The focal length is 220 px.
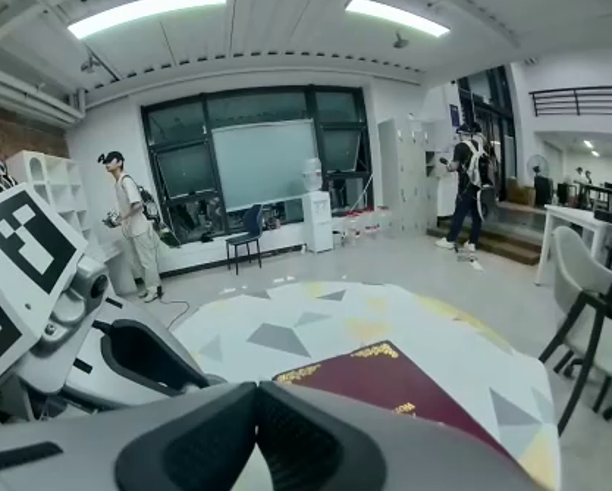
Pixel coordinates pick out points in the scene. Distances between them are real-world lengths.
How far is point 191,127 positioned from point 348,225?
2763mm

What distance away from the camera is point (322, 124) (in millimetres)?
3527

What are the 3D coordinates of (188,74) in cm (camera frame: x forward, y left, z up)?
(234.4, 142.2, 235.4)

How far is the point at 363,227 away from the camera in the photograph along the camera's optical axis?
3513 millimetres

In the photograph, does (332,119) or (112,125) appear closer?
(112,125)

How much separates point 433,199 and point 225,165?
343.7cm

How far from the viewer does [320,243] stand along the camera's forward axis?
3212 millimetres

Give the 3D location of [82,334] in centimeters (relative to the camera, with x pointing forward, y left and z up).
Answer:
(7.9, 12.5, -4.8)

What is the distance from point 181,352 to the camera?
0.14 meters

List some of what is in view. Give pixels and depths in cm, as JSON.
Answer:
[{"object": "book", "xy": [398, 382], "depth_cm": 19.4}]

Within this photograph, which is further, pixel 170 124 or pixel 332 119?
pixel 332 119

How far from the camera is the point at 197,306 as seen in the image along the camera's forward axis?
6.287 feet

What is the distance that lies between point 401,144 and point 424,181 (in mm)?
736

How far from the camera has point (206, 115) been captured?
2.87 meters

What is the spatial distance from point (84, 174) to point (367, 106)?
14.874ft

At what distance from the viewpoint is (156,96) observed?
2399 mm

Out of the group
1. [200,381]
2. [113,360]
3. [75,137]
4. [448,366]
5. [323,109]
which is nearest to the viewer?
[113,360]

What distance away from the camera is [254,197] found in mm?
3428
